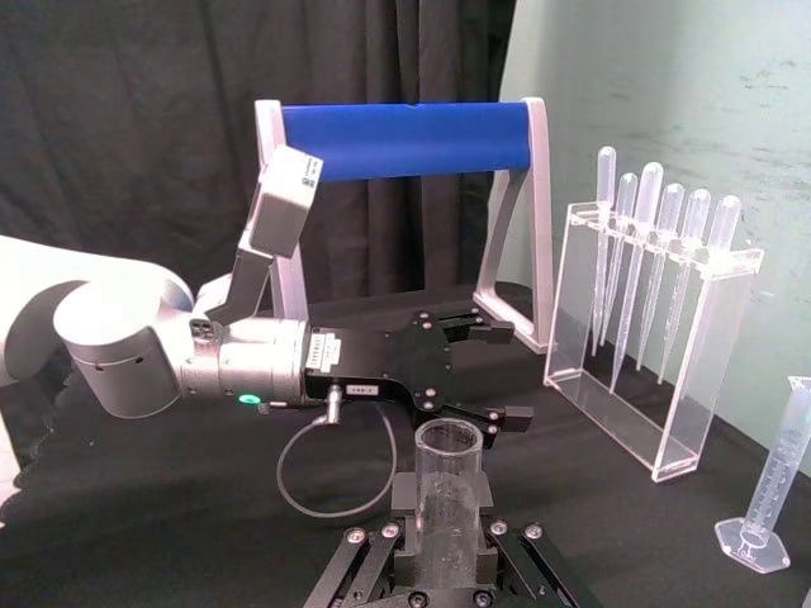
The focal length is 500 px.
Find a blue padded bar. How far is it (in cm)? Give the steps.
Position in the image: (375, 139)
Edges: (287, 144), (528, 138)
Size in the image = sqrt((528 - 287)^2 + (144 - 138)^2) = 241 px
Physical size: about 25.7 cm
Depth = focal length * physical size / size in the image = 500 * 25.7 / 241 = 53.3 cm
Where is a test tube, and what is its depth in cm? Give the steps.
Position in the image: (449, 442)
Edges: (417, 503), (478, 503)
Size in the image = 478 - 417 = 61 px
Physical size: about 1.7 cm
Depth = focal length * physical size / size in the image = 500 * 1.7 / 61 = 13.9 cm
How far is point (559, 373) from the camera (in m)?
0.534
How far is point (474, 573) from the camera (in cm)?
14.1
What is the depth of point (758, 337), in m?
0.720
